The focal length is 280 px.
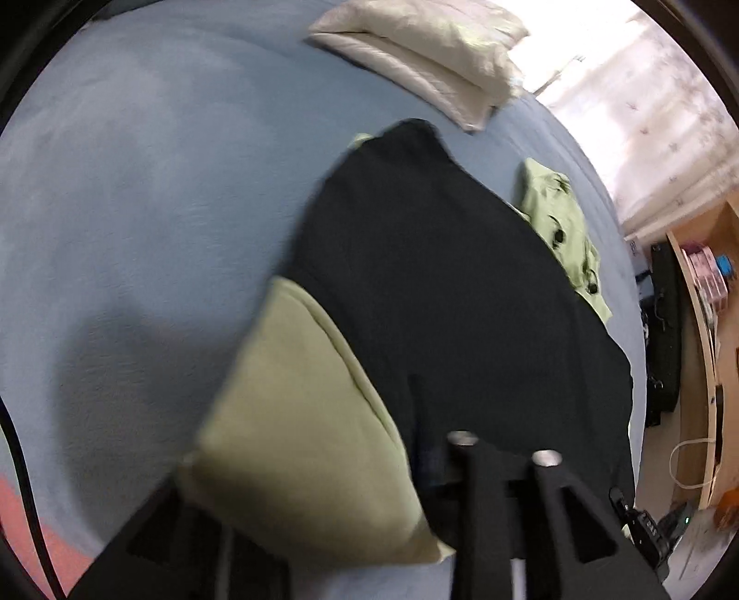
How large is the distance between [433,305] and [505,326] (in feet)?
0.227

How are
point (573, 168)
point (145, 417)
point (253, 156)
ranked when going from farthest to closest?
point (573, 168), point (253, 156), point (145, 417)

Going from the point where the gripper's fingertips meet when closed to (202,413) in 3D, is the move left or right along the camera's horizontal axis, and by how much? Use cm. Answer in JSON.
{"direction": "left", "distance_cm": 7.7}

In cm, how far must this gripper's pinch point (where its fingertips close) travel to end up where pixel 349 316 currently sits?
3.6

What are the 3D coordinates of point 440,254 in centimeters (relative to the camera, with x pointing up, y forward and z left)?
(4.1, 19.1, -5.1)

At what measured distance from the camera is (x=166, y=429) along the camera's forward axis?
0.099m

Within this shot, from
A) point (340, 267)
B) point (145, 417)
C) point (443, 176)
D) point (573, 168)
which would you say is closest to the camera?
point (145, 417)

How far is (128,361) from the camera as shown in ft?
0.323

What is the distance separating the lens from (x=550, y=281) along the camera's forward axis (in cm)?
24.1

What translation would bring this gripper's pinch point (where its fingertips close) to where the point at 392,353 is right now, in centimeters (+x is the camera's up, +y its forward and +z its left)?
(1.3, 2.0, -1.3)

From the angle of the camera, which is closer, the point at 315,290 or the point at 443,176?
the point at 315,290

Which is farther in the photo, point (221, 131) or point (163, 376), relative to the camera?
point (221, 131)

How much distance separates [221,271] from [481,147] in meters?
0.357

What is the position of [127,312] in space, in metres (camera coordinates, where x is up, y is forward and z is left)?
(0.000, 0.103, 0.118)

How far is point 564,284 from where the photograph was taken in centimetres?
25.3

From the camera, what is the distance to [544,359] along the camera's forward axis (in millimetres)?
210

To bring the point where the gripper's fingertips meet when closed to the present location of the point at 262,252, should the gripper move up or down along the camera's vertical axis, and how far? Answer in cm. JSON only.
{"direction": "up", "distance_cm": 7.0}

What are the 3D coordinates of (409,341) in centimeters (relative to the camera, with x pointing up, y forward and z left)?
(-1.6, 16.1, -2.4)

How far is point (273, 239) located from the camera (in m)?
0.157

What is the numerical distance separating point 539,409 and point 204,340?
24.1 cm

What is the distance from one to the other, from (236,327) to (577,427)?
0.305 meters

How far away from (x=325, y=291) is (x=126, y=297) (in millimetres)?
106

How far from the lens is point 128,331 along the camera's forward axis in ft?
0.335

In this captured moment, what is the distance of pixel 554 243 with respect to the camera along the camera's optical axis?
0.300m

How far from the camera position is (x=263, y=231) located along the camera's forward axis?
0.156m

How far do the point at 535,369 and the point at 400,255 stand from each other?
14.5 cm
